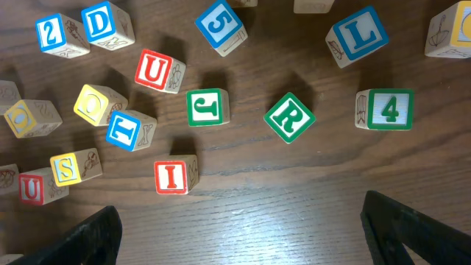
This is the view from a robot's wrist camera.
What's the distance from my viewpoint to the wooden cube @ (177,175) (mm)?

207 millimetres

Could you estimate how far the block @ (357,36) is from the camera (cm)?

17.3 centimetres

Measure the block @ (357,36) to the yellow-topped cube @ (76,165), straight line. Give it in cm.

26.7 centimetres

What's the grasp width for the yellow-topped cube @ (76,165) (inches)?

1.1 inches

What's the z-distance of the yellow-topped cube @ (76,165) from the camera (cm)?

22.7 centimetres

